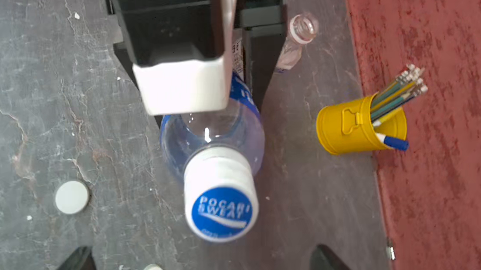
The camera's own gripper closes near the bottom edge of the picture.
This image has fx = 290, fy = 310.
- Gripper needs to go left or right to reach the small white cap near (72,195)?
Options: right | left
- left
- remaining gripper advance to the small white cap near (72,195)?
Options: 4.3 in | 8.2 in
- 8.2 in
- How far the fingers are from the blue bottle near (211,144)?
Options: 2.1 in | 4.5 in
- 2.1 in
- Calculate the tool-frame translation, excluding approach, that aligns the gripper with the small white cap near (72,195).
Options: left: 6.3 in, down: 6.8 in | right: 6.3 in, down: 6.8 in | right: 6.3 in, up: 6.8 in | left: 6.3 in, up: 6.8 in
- left: 6.3 in, down: 6.8 in
